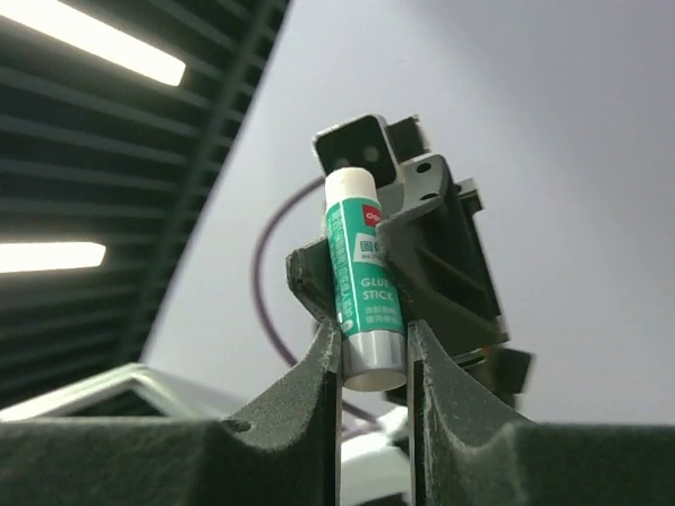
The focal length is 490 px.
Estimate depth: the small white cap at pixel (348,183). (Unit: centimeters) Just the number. 16.8
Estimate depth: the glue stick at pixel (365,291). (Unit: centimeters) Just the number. 14.6
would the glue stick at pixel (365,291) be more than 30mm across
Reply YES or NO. NO
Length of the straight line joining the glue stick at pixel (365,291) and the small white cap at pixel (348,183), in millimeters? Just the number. 42
